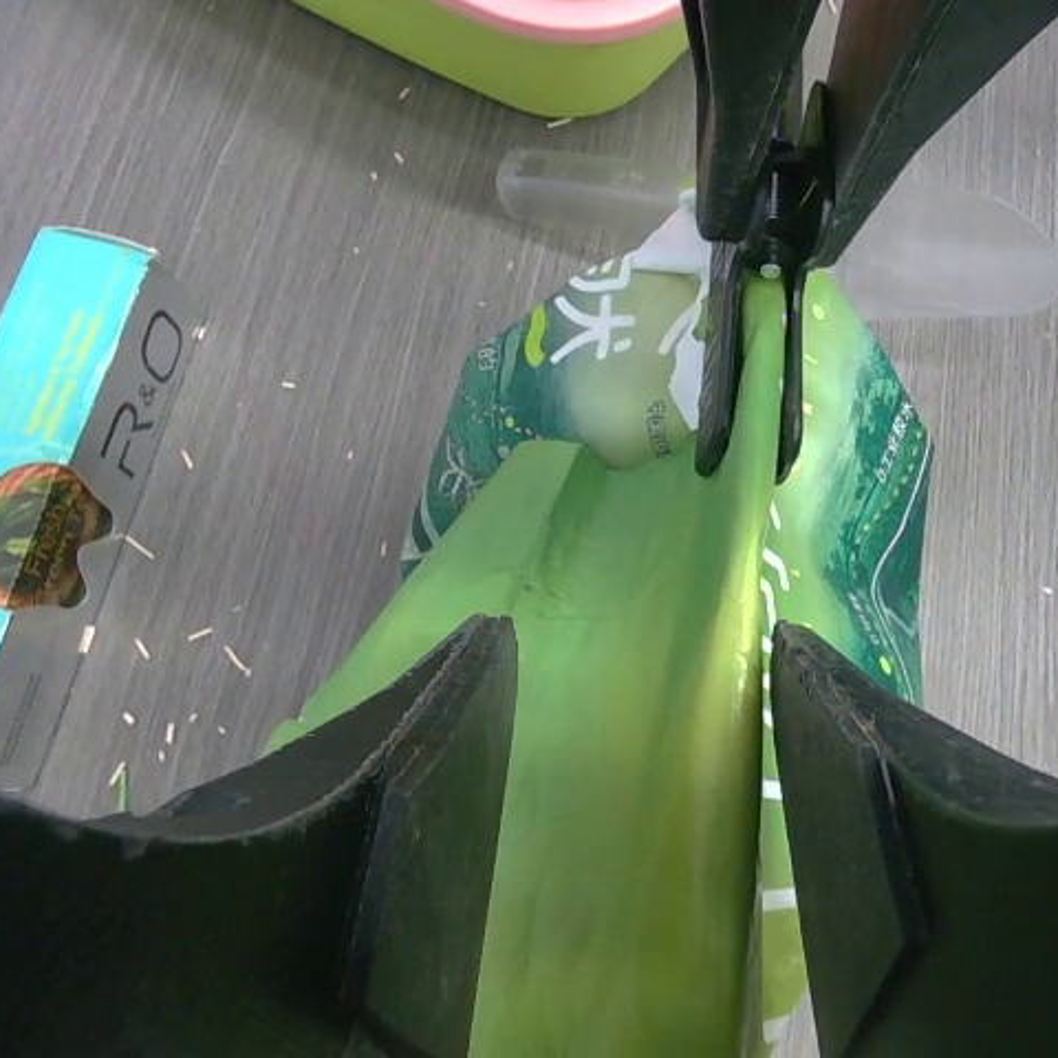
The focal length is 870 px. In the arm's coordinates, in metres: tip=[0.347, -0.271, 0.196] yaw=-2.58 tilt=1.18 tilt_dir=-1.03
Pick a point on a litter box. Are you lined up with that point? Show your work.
Litter box: at (505, 45)
Where the gripper would land if lowered vertically: (637, 653)
Gap right in the picture: about -0.048 m
Gap up in the picture: about 0.249 m
Picture right, in the arm's axes = (cos(yaw), sin(yaw)) = (cos(-2.58), sin(-2.58)) = (-0.846, -0.533)
Picture up, in the arm's axes = (-sin(yaw), cos(yaw)) = (0.533, -0.846)
Move = gap right * picture right + gap up * picture up = -0.048 * (-0.846, -0.533) + 0.249 * (0.533, -0.846) = (0.173, -0.185) m
New position = tip + move = (0.347, -0.271) + (0.173, -0.185) = (0.520, -0.456) m
Distance to move = sqrt(0.173^2 + (-0.185)^2) = 0.253 m
Lined up (within 0.02 m)? 0.253 >= 0.02, so no
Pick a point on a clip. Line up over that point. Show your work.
Clip: at (757, 728)
Where the gripper would land if lowered vertically: (637, 653)
Gap right in the picture: about 0.019 m
Gap up in the picture: about -0.015 m
Picture right, in the arm's axes = (cos(yaw), sin(yaw)) = (cos(-2.58), sin(-2.58)) = (-0.846, -0.533)
Picture up, in the arm's axes = (-sin(yaw), cos(yaw)) = (0.533, -0.846)
Move = gap right * picture right + gap up * picture up = 0.019 * (-0.846, -0.533) + (-0.015) * (0.533, -0.846) = (-0.024, 0.003) m
New position = tip + move = (0.347, -0.271) + (-0.024, 0.003) = (0.323, -0.268) m
Distance to move = sqrt((-0.024)^2 + 0.003^2) = 0.024 m
Lined up before moving (within 0.02 m)? 0.024 >= 0.02, so no
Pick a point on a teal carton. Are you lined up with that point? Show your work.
Teal carton: at (54, 497)
Where the gripper would land if lowered vertically: (637, 653)
Gap right in the picture: about -0.185 m
Gap up in the picture: about 0.067 m
Picture right, in the arm's axes = (cos(yaw), sin(yaw)) = (cos(-2.58), sin(-2.58)) = (-0.846, -0.533)
Picture up, in the arm's axes = (-sin(yaw), cos(yaw)) = (0.533, -0.846)
Move = gap right * picture right + gap up * picture up = -0.185 * (-0.846, -0.533) + 0.067 * (0.533, -0.846) = (0.192, 0.042) m
New position = tip + move = (0.347, -0.271) + (0.192, 0.042) = (0.539, -0.229) m
Distance to move = sqrt(0.192^2 + 0.042^2) = 0.197 m
Lined up (within 0.02 m)? 0.197 >= 0.02, so no
